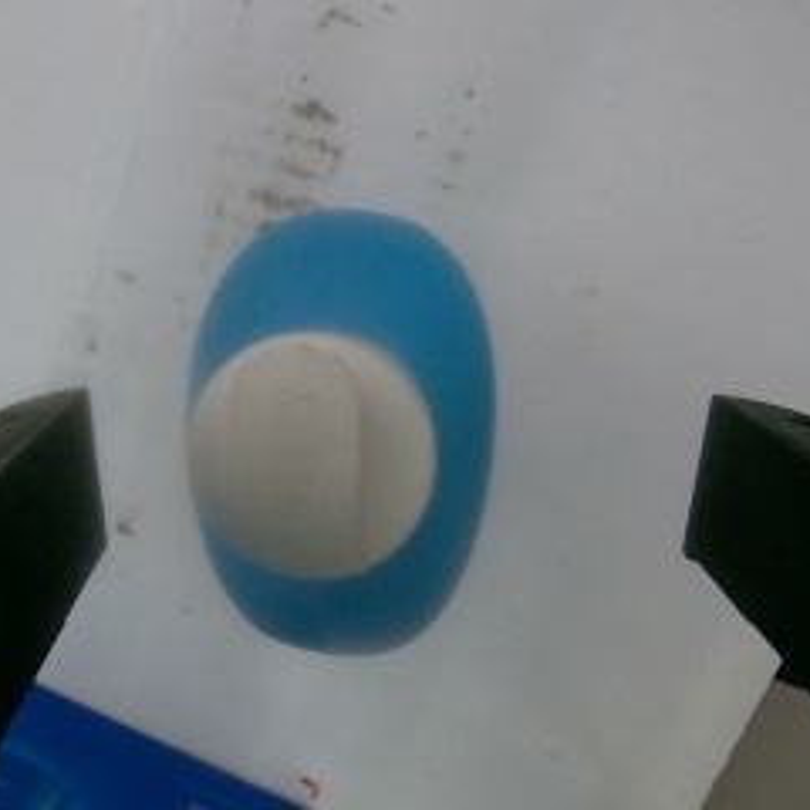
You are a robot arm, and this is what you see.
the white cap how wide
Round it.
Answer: 3 centimeters
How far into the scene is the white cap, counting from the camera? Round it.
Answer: 8 centimeters
